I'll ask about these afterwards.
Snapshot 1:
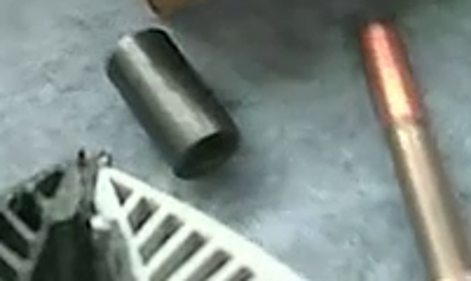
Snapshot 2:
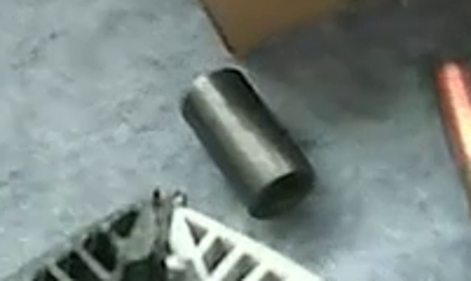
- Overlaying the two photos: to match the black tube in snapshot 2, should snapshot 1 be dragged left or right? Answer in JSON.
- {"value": "right"}
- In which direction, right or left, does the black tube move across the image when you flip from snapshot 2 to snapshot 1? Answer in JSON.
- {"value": "left"}
